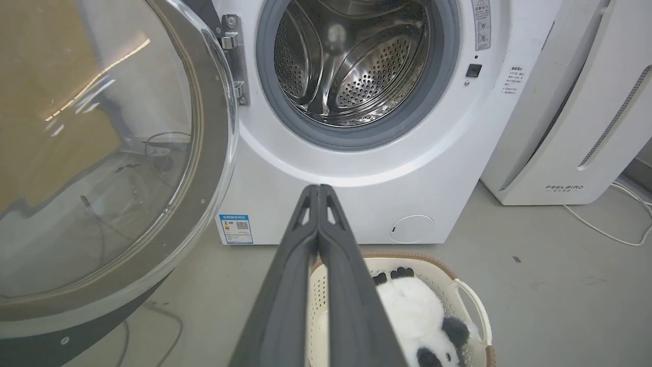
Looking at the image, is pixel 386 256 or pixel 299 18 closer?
pixel 386 256

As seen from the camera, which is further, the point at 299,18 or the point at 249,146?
the point at 299,18

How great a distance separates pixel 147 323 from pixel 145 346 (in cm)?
5.0

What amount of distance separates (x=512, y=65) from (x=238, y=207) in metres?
0.60

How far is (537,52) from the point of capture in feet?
1.28

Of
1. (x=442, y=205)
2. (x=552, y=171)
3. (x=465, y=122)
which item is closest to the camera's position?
(x=465, y=122)

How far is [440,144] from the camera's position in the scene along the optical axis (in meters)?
0.51

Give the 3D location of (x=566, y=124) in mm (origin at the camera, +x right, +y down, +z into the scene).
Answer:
(668, -144, 639)

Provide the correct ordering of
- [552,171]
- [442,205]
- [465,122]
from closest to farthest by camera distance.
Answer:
[465,122]
[442,205]
[552,171]

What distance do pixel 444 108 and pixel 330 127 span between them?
22.5 centimetres

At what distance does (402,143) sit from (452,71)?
0.16m

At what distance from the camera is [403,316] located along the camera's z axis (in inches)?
16.86

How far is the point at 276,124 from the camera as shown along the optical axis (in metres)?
0.48

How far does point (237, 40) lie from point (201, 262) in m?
0.54

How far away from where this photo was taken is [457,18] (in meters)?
0.38

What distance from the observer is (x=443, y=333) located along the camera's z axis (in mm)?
417

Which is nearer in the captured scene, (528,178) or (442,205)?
(442,205)

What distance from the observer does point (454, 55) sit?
0.41 metres

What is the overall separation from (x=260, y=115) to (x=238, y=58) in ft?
0.34

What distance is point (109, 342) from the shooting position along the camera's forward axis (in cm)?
48.4

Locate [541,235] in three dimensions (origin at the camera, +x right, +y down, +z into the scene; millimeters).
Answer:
(699, 186, 757)

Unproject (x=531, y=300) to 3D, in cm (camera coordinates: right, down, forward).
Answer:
(52.0, 30.7, 58.5)

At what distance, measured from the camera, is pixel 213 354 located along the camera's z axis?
0.48 m
